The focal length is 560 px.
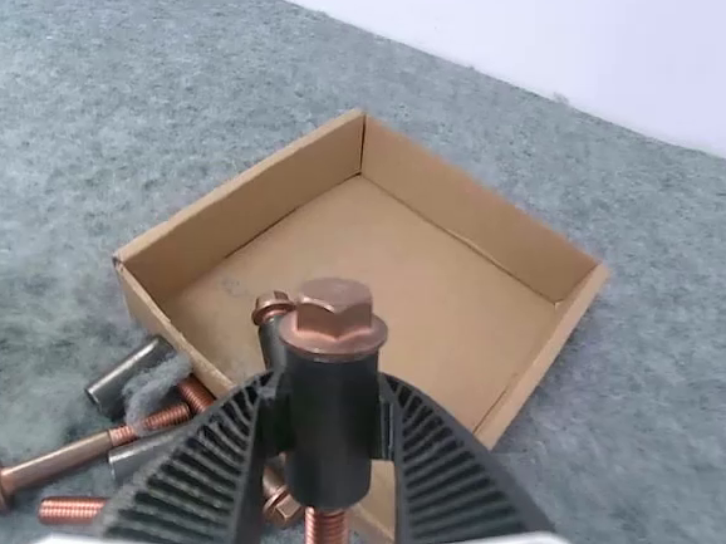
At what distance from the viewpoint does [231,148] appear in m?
0.35

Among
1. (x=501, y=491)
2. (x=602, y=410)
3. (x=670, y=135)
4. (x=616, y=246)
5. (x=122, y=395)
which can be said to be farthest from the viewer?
(x=670, y=135)

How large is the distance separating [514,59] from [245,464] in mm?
442

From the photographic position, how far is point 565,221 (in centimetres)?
35.3

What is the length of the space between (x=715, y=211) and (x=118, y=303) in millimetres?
375

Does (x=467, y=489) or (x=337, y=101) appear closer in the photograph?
(x=467, y=489)

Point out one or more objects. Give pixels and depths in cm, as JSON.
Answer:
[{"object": "cardboard box", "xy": [455, 214], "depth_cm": 32.1}, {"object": "copper bolt", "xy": [333, 318], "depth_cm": 10.7}]

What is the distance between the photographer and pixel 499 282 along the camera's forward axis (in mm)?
311

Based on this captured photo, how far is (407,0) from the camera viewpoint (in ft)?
1.50

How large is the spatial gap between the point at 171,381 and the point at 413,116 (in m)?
0.26

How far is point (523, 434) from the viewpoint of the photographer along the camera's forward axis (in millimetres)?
253

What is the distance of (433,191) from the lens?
321 millimetres

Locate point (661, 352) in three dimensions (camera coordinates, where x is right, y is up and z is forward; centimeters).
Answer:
(15.7, -4.2, 29.8)

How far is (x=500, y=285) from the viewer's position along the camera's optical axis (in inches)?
12.18

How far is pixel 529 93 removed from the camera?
0.44 metres

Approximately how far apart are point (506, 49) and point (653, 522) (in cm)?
35.9

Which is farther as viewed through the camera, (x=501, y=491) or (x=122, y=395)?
(x=122, y=395)

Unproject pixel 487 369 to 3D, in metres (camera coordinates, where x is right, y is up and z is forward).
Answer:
(0.061, -0.048, 0.276)
